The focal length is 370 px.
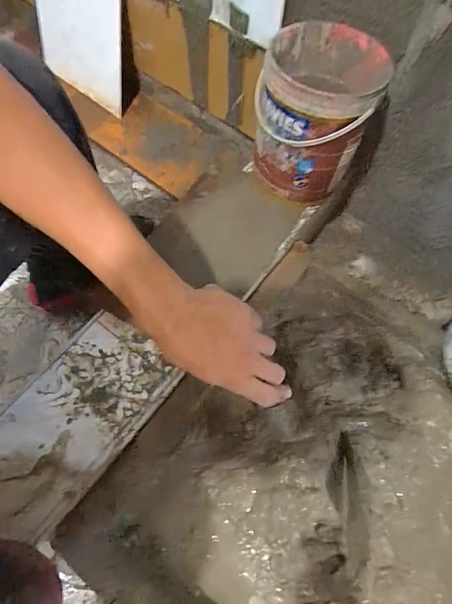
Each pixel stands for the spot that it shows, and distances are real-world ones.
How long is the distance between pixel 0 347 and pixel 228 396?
1.492 ft

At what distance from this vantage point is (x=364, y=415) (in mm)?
535

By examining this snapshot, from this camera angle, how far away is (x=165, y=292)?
316 mm

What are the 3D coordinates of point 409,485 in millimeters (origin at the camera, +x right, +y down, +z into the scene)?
(248, 247, 492)

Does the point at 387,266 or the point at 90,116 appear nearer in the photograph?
the point at 387,266

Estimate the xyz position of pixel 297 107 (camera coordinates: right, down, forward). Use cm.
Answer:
(9.8, -26.6, 50.0)

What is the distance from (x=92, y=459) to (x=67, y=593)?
0.24m

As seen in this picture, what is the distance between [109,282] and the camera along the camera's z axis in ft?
1.04

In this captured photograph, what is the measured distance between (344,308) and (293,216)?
0.19 meters

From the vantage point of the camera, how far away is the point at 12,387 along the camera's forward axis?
2.192ft

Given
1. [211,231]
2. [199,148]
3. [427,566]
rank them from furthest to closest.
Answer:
[199,148], [211,231], [427,566]

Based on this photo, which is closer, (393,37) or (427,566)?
(427,566)

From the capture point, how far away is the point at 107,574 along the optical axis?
0.45 metres

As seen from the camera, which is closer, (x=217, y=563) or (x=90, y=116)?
(x=217, y=563)

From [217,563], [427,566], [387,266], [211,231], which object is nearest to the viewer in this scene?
[427,566]

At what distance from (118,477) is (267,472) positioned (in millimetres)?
206

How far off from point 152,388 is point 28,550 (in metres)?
0.22

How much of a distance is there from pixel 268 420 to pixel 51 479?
307 mm

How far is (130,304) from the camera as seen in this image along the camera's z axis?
0.32 meters

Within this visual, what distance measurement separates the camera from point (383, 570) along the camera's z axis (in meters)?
0.46

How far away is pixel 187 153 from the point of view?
3.262ft

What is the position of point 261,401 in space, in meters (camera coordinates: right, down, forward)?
(0.035, 0.099, 0.364)

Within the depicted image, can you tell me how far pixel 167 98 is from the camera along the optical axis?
1.03m
